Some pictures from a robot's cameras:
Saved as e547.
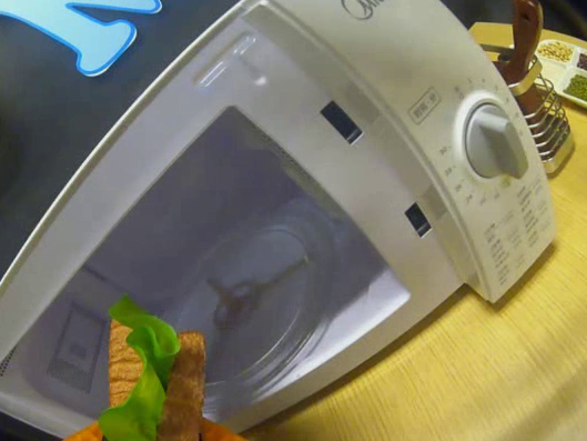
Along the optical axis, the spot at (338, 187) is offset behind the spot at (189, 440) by 8.4 centimeters.
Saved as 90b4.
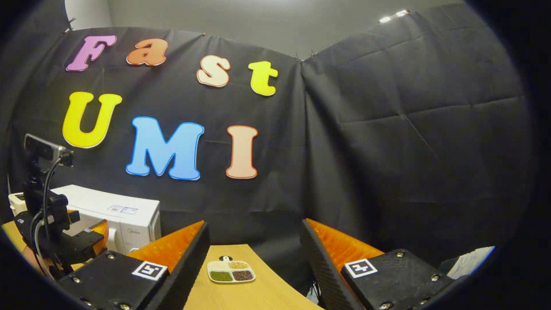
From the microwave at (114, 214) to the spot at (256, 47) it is 136.9 centimeters.
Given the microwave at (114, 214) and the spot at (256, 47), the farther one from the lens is the spot at (256, 47).
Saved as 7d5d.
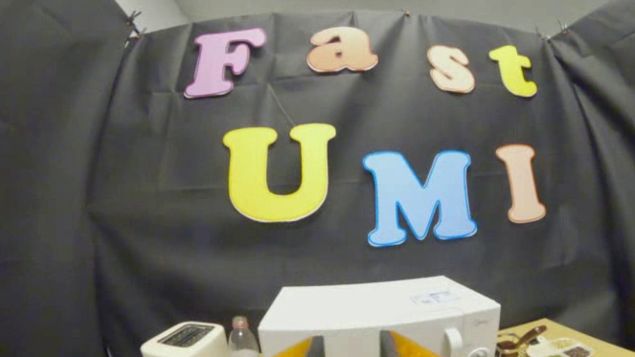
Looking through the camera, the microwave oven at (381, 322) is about 44.6 centimeters away.
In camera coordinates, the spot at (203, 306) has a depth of 82.0 centimeters.
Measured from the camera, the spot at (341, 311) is 52.3 centimeters away.
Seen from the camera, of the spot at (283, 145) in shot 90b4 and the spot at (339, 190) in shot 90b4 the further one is the spot at (283, 145) in shot 90b4.
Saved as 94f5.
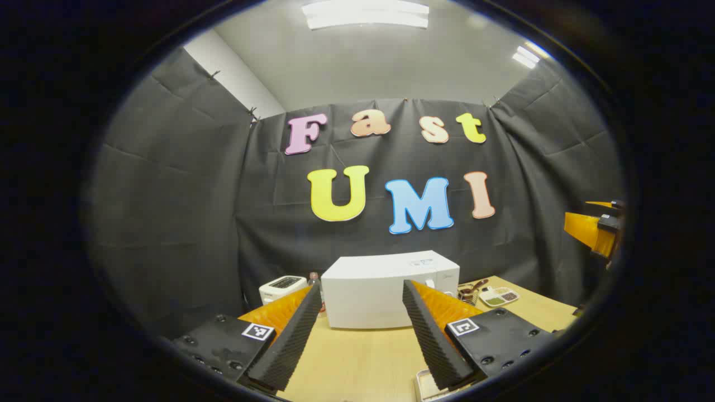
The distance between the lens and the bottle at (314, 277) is 65.8 centimeters.
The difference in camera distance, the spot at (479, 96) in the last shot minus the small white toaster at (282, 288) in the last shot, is 109.7 centimeters.
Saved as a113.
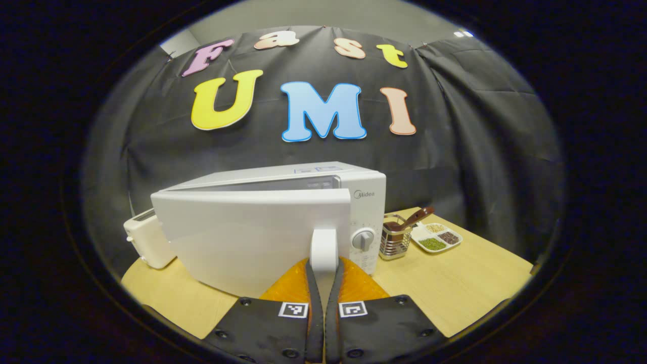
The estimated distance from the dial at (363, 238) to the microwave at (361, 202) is 7.9 centimeters.
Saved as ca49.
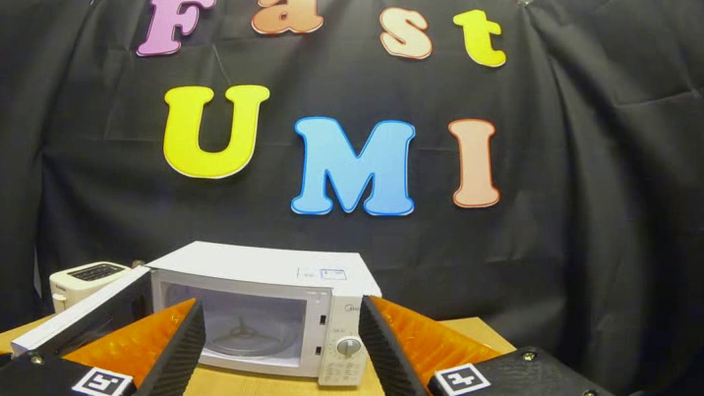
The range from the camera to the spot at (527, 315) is 87.9 centimeters.
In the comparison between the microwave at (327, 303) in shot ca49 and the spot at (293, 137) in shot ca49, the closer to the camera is the microwave at (327, 303) in shot ca49.
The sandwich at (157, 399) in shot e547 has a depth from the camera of 9.9 centimeters.
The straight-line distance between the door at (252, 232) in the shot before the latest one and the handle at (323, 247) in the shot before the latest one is 7.8 centimeters.
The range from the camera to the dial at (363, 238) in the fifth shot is 26.4 centimeters.
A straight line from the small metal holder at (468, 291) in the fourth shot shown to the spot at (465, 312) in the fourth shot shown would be 64.4 centimeters long.
